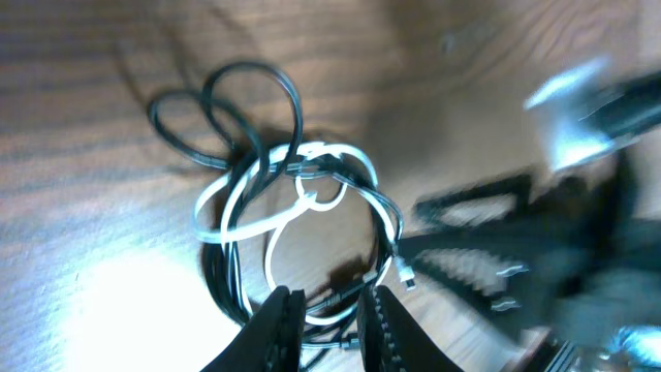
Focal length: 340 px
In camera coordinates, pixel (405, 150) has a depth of 27 cm.
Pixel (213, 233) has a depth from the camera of 19 cm.
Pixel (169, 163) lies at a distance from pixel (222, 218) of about 4 cm.
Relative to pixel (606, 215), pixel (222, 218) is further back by 4 cm.
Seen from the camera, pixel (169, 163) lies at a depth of 17 cm.
